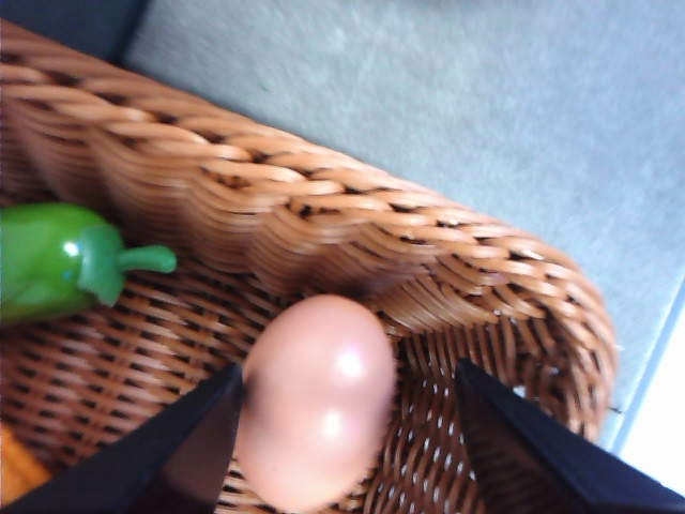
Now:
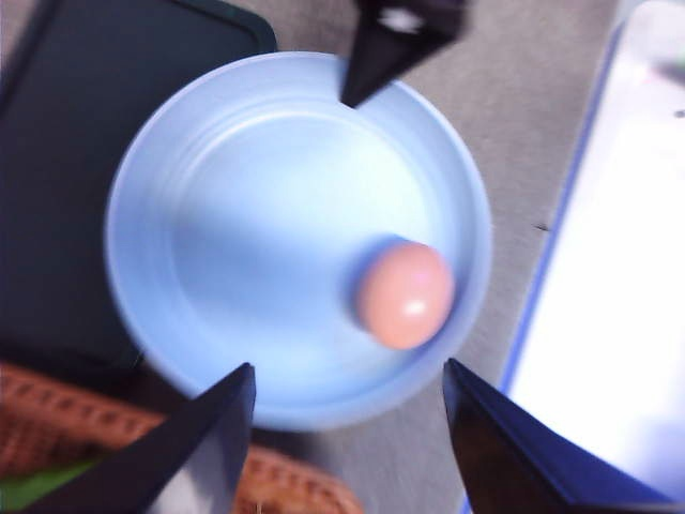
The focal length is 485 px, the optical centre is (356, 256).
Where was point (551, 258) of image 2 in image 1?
out of view
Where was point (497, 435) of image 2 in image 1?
on the gripper
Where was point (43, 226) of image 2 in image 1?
out of view
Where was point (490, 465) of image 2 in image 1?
on the gripper
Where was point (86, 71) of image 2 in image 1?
out of view
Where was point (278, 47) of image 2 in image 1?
out of view
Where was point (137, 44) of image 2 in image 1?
out of view
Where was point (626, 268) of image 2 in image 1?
out of view
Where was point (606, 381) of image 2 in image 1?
out of view
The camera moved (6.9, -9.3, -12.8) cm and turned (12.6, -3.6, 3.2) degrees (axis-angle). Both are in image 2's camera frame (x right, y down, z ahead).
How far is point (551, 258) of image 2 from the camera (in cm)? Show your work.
In image 1: out of view, so can't triangulate
Depth ≈ 33.0 cm
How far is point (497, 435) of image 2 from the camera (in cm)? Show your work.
In image 1: it moves with the camera, so can't triangulate
Depth ≈ 8.9 cm
